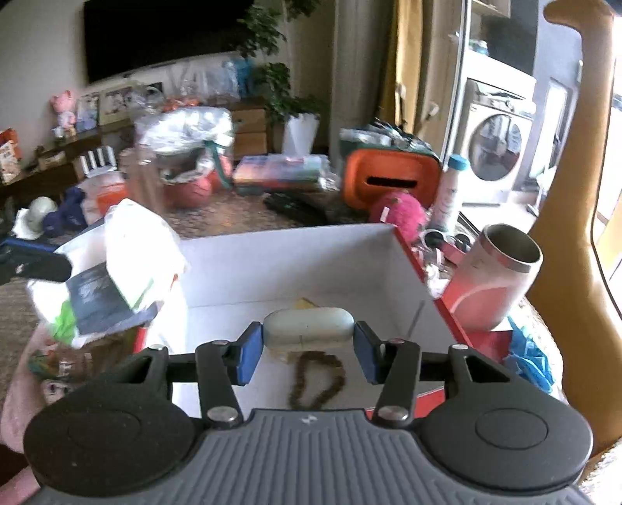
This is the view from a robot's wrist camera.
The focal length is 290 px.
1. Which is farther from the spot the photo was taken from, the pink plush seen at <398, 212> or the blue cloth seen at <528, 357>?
the pink plush
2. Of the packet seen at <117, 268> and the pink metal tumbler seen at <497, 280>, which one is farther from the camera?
the pink metal tumbler
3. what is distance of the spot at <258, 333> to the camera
4.9 inches
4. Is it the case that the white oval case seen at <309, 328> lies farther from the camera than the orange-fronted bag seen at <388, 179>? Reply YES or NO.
NO
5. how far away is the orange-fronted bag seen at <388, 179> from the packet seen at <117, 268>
18.5 inches
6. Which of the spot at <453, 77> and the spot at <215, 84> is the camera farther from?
the spot at <215, 84>
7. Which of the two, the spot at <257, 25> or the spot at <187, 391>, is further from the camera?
the spot at <257, 25>
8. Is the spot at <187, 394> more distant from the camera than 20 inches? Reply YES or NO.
NO
